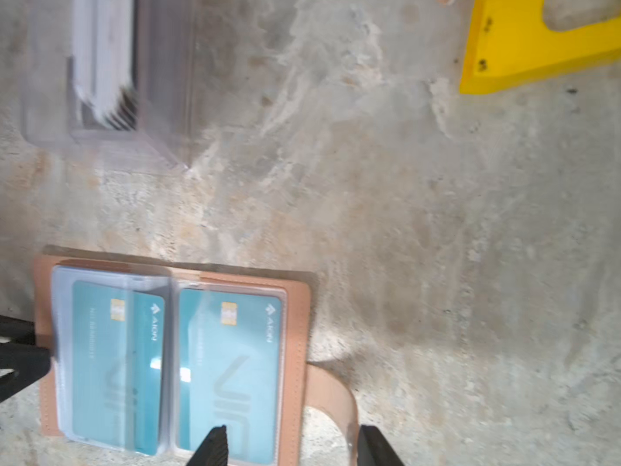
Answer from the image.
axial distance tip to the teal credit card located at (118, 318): 74 millimetres
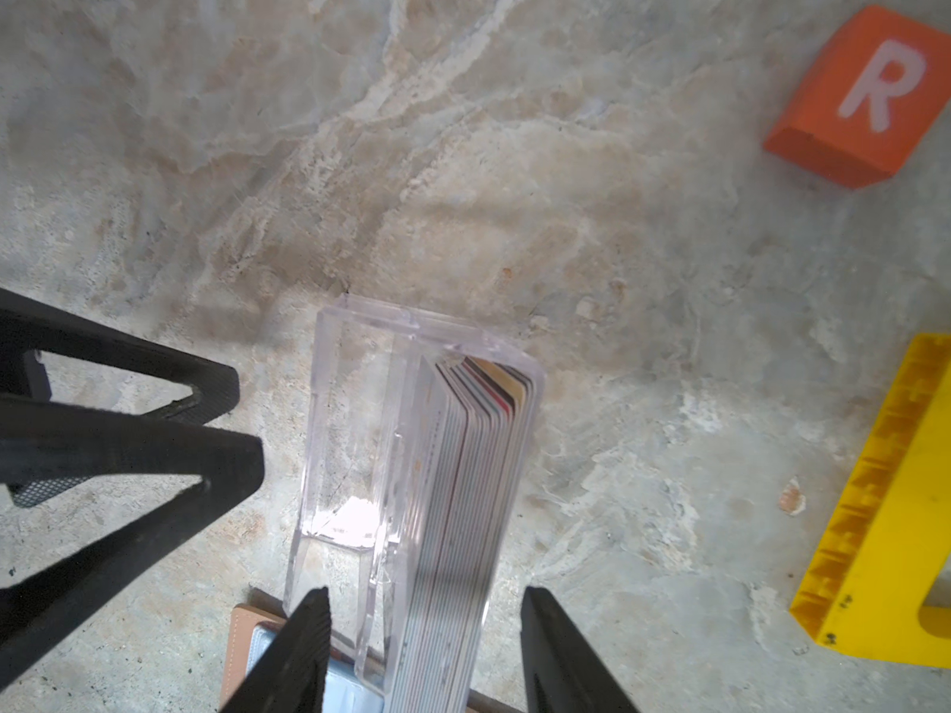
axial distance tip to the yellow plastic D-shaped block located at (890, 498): 28 millimetres
